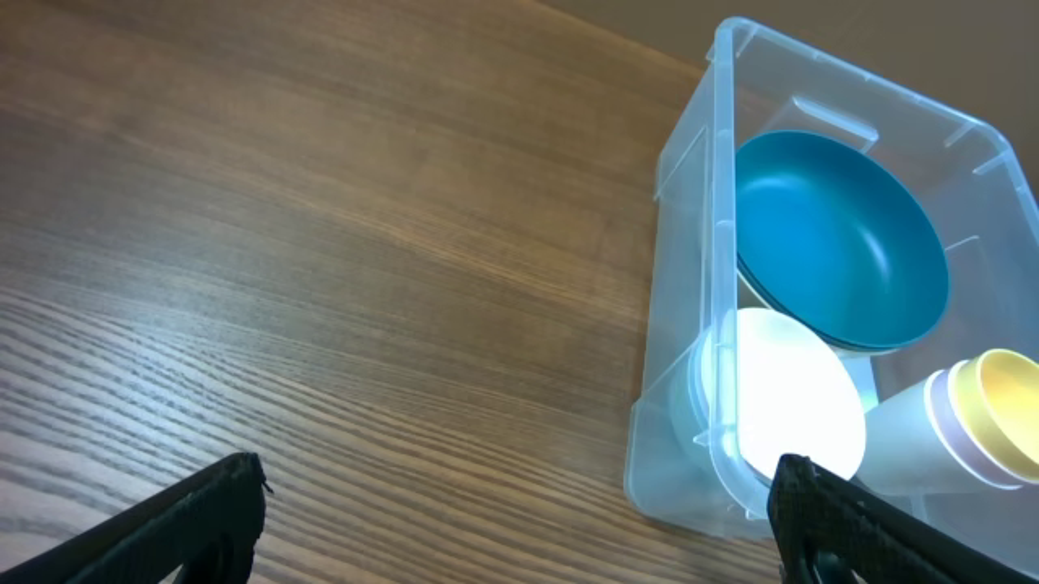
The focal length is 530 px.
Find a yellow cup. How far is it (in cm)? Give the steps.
Position in the image: (997, 380)
Opposite edges: (996, 349), (996, 458)
Apparent span = 458 - 349 = 109 px
True span: about 6.6 cm
Distance = focal length * true span / apparent span = 530 * 6.6 / 109 = 32.1 cm
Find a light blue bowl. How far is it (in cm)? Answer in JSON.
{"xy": [838, 245], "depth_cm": 47.1}
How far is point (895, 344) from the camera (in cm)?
37.6
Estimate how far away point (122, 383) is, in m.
0.293
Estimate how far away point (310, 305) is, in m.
0.346
